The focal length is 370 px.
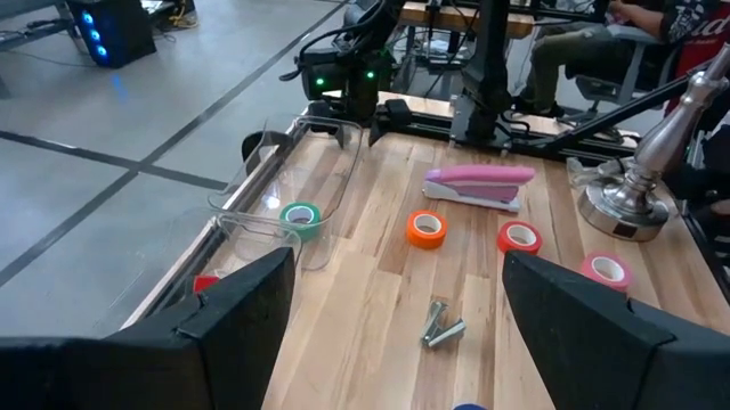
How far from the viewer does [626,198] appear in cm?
59.9

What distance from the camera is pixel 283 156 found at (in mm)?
721

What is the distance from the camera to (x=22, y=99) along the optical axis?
8.651 feet

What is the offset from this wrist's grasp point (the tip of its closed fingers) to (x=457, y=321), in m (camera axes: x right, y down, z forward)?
(0.101, 0.121, 0.342)

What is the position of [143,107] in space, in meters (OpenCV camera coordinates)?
(-1.614, -0.723, 2.634)

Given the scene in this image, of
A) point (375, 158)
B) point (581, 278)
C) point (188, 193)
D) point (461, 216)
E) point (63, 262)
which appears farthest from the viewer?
point (188, 193)

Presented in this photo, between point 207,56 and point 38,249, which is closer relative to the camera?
point 38,249

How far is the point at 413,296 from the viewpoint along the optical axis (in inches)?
19.79

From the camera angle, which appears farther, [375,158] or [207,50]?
[207,50]

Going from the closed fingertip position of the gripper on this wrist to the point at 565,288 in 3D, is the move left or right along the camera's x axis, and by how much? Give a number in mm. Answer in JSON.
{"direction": "right", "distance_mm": 33}

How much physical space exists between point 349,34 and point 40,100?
10.342 ft

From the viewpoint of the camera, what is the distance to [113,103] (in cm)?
267.5

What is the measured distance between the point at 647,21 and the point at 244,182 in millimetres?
1845

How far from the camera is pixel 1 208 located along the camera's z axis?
181.4 cm

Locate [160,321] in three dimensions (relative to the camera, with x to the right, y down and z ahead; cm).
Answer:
(-3.6, 2.0, 6.3)

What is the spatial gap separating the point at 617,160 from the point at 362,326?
1.783ft

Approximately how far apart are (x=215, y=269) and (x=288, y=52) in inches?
133.75

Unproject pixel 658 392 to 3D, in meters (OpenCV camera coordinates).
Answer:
(0.046, 0.029, 0.058)

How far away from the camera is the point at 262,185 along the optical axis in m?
0.661

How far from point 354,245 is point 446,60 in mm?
2575

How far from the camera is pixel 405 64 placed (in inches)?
104.52

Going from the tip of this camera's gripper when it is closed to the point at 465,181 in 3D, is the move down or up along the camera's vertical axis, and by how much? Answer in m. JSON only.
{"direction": "up", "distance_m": 0.063}

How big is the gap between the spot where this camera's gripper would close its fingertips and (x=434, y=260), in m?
0.456

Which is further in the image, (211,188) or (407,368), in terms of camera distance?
(211,188)

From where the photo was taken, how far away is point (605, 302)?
7.2 centimetres

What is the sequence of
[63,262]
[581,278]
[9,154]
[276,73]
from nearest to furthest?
[581,278] < [63,262] < [9,154] < [276,73]

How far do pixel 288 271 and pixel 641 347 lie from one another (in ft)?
0.252
